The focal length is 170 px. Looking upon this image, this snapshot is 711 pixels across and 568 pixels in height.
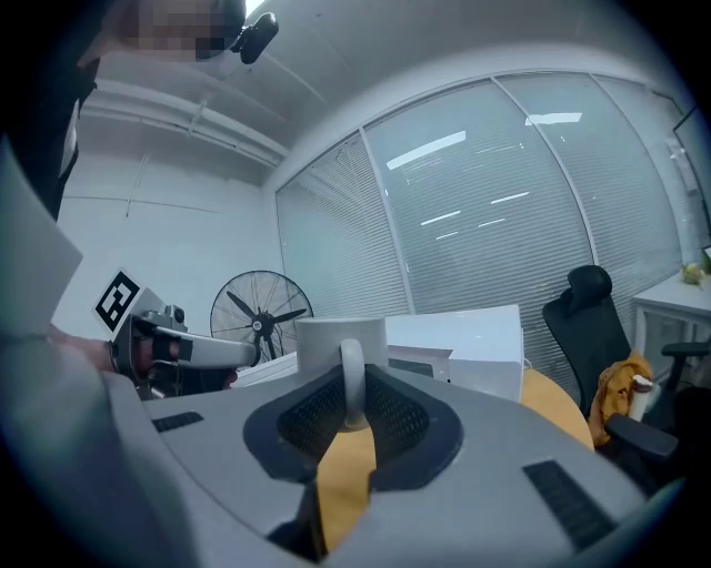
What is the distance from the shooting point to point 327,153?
124.3 centimetres

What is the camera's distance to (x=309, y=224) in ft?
4.433

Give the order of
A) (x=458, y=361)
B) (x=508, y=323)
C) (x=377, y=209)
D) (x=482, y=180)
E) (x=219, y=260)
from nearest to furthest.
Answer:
(x=458, y=361)
(x=508, y=323)
(x=482, y=180)
(x=377, y=209)
(x=219, y=260)

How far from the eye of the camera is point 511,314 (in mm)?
283

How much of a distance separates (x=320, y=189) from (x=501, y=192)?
1.277 meters

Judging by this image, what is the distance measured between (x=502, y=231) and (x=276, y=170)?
7.180ft

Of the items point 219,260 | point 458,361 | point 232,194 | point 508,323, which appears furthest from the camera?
point 232,194

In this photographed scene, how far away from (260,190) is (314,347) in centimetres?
229.8

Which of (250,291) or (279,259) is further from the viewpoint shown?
(279,259)

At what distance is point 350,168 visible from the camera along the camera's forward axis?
1127mm

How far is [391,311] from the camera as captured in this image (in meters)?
1.011

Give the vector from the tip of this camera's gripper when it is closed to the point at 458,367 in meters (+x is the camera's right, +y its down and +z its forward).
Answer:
(0.144, 0.061, 0.086)

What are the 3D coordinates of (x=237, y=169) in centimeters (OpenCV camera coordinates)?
(-142.1, -136.2, 151.2)

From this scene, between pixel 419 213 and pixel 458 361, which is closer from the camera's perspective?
pixel 458 361

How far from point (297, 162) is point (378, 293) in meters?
1.542

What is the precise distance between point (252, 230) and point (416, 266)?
1.632 m

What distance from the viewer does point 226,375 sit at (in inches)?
5.56

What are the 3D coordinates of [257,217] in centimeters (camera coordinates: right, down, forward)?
(-109.9, -72.5, 162.6)

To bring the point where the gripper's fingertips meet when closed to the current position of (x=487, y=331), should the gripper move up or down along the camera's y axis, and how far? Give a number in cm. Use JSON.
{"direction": "down", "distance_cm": 3.2}

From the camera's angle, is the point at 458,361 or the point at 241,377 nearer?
the point at 458,361

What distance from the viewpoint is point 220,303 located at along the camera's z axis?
1.008 metres

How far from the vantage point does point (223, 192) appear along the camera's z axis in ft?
4.454

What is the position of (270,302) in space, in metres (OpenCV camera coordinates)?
(-0.628, 0.138, 1.140)

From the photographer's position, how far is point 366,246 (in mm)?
1087

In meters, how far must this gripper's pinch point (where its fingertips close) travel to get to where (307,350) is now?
0.032

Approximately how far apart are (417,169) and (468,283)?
0.741m

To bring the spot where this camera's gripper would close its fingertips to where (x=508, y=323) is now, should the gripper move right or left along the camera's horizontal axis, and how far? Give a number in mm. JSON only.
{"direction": "right", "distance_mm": 289}
